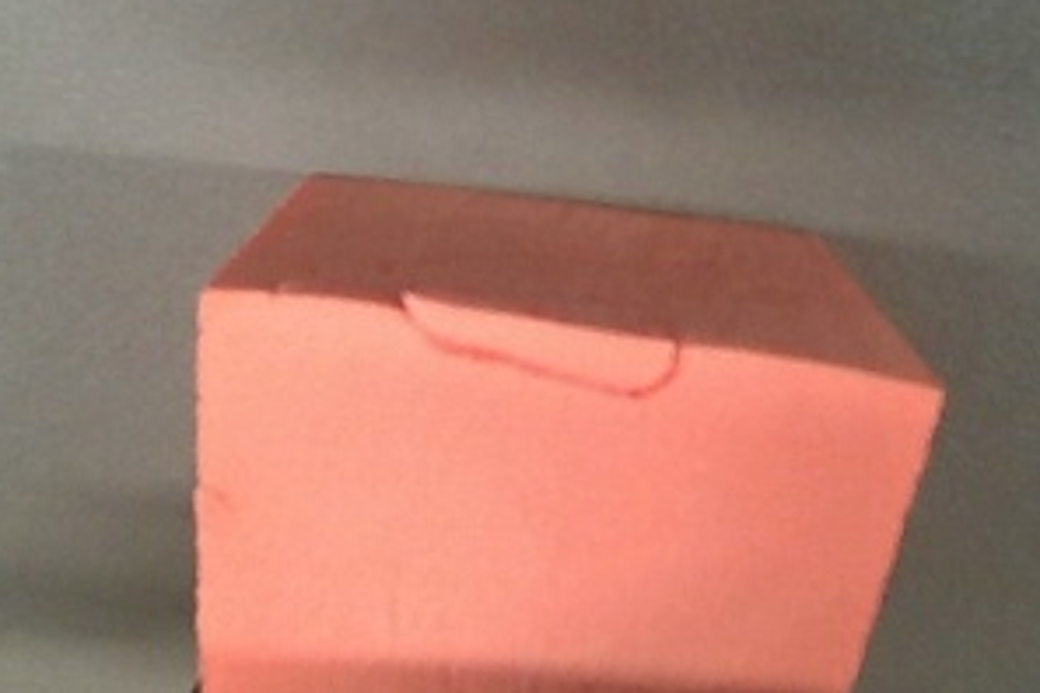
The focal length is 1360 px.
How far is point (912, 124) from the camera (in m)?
0.166
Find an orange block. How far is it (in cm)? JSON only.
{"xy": [562, 474], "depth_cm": 11.6}
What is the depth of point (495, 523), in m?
0.118
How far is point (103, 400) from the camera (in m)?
0.172
